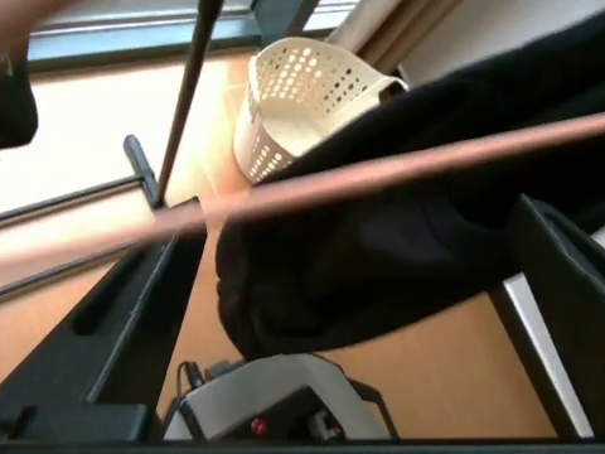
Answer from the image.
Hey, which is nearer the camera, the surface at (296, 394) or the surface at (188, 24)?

the surface at (296, 394)

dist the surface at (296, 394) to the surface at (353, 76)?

about 0.88 m

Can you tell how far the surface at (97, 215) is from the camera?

about 1.09 m

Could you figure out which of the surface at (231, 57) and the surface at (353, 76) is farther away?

the surface at (231, 57)

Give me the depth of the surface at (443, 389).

about 1.33 m

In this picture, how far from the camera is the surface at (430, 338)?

about 1.38 m

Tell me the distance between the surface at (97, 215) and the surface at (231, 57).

about 0.70 m

